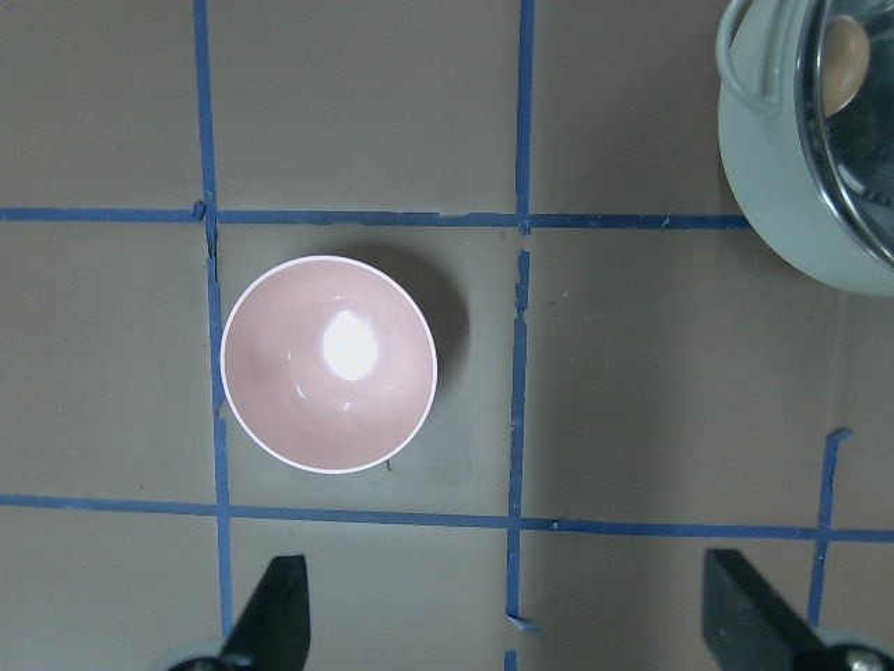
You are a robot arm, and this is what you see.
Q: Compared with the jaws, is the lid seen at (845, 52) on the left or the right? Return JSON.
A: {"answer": "right"}
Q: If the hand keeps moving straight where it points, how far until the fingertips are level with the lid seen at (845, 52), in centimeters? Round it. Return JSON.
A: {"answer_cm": 24}
